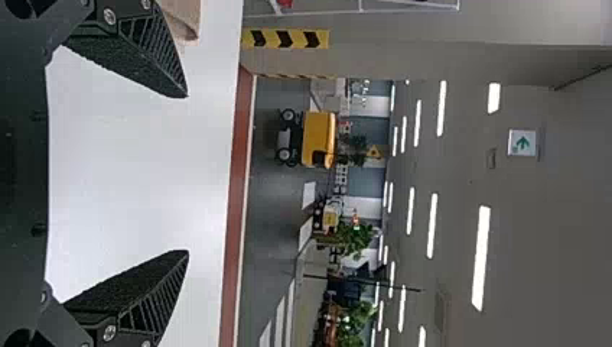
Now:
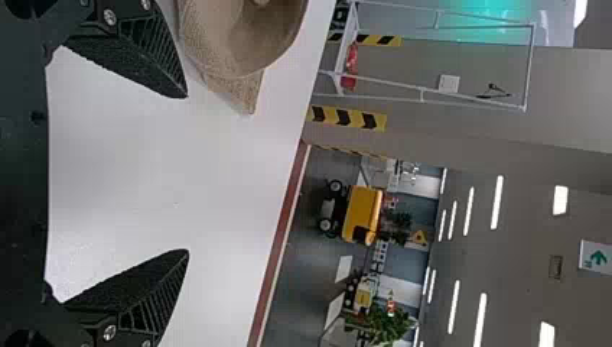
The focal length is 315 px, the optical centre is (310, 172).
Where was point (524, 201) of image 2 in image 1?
[464, 105]
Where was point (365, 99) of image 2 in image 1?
[304, 15]
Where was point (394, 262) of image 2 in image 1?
[355, 183]
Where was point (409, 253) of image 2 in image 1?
[368, 172]
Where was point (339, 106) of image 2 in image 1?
[279, 27]
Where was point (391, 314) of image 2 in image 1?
[357, 228]
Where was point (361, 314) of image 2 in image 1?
[330, 233]
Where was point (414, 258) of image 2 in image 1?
[373, 176]
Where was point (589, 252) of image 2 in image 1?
[516, 139]
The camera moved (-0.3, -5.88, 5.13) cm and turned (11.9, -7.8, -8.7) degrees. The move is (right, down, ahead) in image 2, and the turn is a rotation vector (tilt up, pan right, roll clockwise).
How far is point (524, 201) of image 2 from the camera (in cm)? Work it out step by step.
Same point in image 1: (464, 105)
Lens distortion: small
Corrected for the turn = (464, 105) rotated by (-11.9, 7.8, 8.7) degrees = (522, 197)
Shift in y = 197 - 201 = -4 px, too small to triangulate
Estimated depth ≈ 467.8 cm
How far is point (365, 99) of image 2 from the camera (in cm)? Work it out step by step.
Same point in image 1: (304, 15)
Lens distortion: small
Corrected for the turn = (304, 15) rotated by (-11.9, 7.8, 8.7) degrees = (363, 93)
Shift in y = 93 - 99 = -6 px, too small to triangulate
Estimated depth ≈ 221.6 cm
